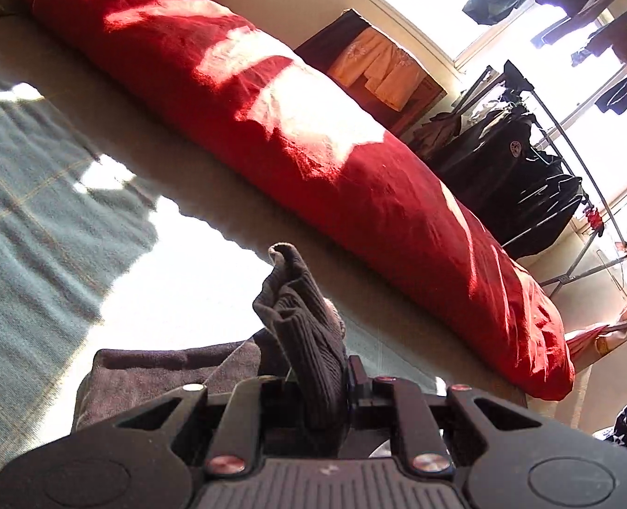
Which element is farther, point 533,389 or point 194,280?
point 533,389

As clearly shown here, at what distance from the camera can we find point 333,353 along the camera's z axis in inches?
4.31

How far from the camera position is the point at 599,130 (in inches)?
68.73

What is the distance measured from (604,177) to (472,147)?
1.64 meters

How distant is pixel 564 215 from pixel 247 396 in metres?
1.77

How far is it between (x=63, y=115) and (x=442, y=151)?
5.306 feet

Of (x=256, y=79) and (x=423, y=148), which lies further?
(x=423, y=148)

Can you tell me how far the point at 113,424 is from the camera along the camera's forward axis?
0.07 meters

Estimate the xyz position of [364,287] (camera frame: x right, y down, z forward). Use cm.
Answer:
(8.5, 5.5, 56.8)

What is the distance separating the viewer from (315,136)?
551 millimetres

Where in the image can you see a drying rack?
(578, 162)

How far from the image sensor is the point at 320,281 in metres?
0.50

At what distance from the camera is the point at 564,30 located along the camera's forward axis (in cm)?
115.0

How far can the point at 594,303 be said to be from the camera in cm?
165.3

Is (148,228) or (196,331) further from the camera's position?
(148,228)

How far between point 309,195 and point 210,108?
0.20 metres

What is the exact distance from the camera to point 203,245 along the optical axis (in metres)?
0.41

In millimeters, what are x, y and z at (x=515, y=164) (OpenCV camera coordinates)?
(826, -389, 1228)

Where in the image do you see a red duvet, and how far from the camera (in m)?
[310,121], 0.570 m

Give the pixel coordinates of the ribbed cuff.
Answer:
(304, 330)
